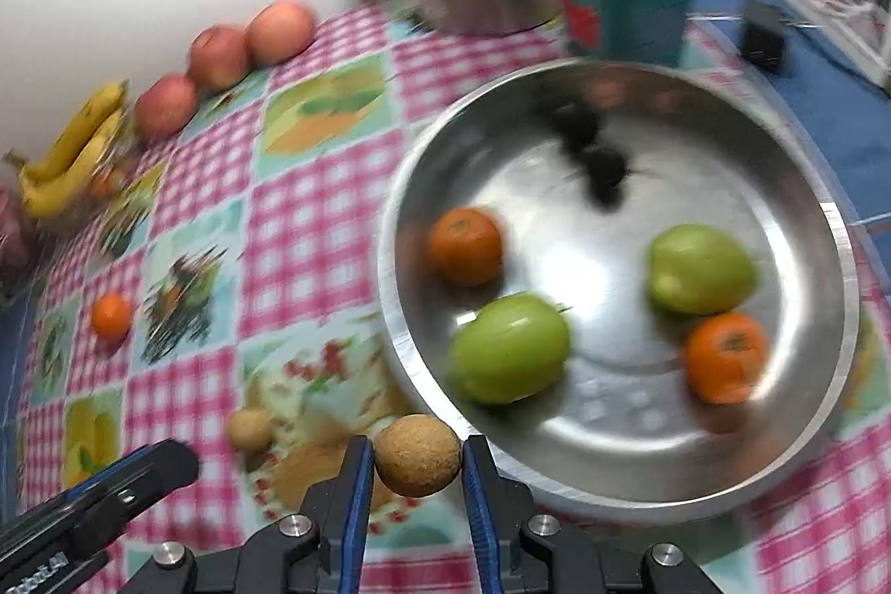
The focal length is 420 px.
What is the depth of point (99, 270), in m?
0.335
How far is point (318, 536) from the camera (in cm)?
7.4
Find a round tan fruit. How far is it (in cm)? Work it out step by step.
Pixel: (417, 463)
Endpoints: (413, 414), (424, 496)
Size in pixels = √((424 - 413)² + (496 - 414)²) = 83 px
Real size ≈ 2.4 cm
Distance from the camera = focal length × real size / size in pixels = 420 × 2.4 / 83 = 12.1 cm
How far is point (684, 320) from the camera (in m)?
0.159
